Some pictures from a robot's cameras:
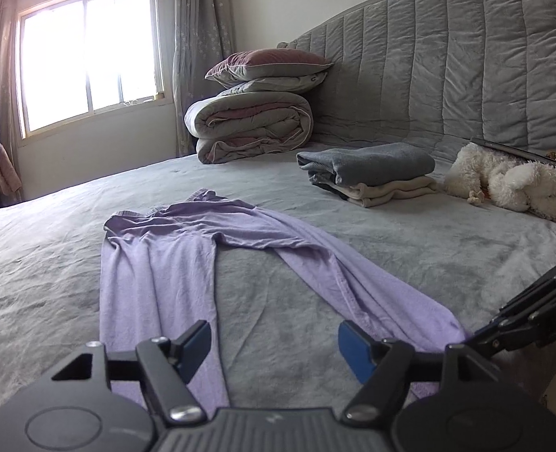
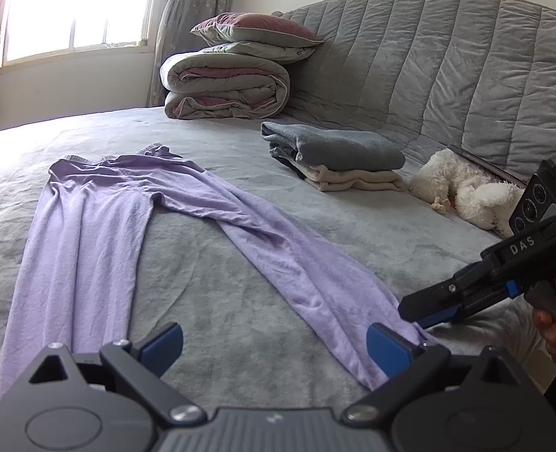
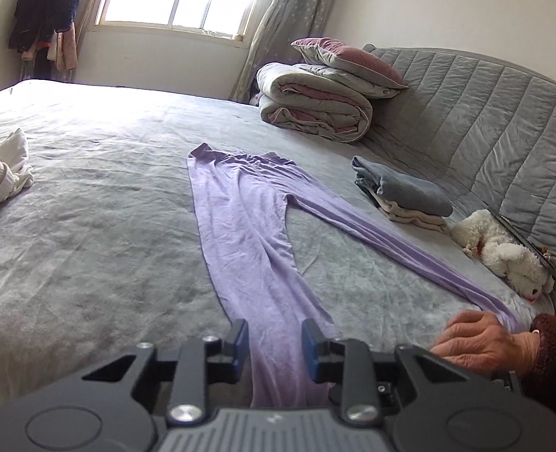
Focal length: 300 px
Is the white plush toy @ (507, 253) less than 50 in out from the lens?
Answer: Yes
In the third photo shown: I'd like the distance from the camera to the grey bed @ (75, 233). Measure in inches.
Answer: 11
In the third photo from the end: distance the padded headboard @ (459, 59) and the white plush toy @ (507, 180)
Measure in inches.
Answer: 19
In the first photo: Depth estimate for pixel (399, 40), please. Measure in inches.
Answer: 34
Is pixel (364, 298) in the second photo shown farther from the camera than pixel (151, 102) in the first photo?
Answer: No
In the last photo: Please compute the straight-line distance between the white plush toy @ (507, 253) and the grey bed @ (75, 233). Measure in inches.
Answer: 31
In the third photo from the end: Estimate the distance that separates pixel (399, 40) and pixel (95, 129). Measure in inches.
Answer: 95
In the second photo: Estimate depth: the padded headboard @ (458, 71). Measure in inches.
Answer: 26
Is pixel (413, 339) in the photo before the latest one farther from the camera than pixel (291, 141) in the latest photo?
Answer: No
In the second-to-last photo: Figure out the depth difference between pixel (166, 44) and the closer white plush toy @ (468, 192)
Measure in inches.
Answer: 59
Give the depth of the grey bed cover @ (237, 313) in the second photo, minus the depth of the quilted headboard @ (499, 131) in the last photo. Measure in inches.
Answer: -24
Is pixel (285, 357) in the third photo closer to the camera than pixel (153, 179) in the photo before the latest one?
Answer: Yes
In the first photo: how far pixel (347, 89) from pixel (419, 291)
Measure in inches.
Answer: 44
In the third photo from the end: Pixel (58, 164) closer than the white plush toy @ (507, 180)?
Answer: No
